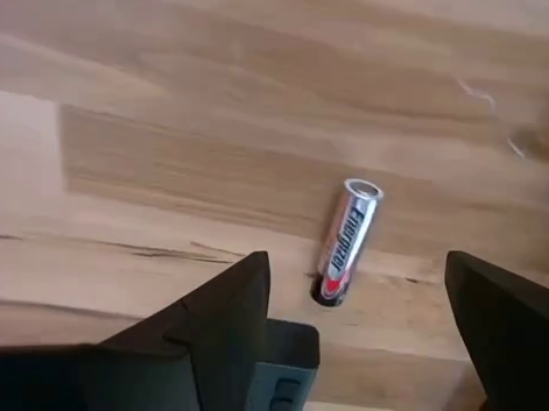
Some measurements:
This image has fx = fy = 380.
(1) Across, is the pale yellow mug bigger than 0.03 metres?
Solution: Not visible
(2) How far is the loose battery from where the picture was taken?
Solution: Approx. 0.144 metres
